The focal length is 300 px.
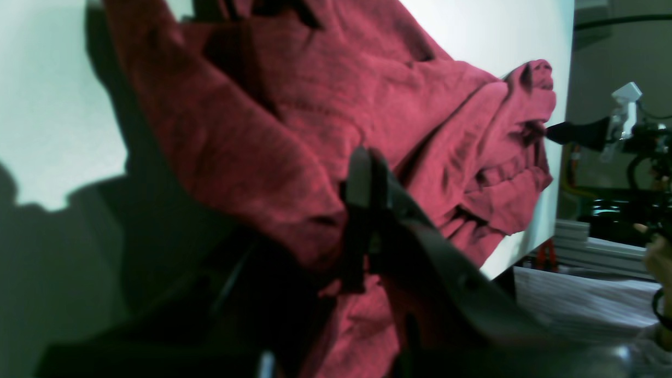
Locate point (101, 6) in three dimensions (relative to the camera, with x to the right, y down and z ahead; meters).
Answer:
(-0.065, -0.051, 0.083)

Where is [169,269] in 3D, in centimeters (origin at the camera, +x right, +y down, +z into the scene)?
(-5.8, 2.8, 10.4)

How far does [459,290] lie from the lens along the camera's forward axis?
2.36 inches

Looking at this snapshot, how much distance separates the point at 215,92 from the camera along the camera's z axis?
81 mm

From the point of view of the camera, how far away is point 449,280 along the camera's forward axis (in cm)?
6.2

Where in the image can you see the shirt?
(296, 116)

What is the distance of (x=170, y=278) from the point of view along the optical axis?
105mm

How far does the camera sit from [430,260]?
6.8 centimetres

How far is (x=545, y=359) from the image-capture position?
0.038 m

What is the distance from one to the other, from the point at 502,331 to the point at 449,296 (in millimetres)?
11

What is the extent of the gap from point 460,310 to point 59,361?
0.062 metres

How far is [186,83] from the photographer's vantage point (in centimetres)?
8.0

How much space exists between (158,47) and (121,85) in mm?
22

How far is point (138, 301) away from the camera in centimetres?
9.9
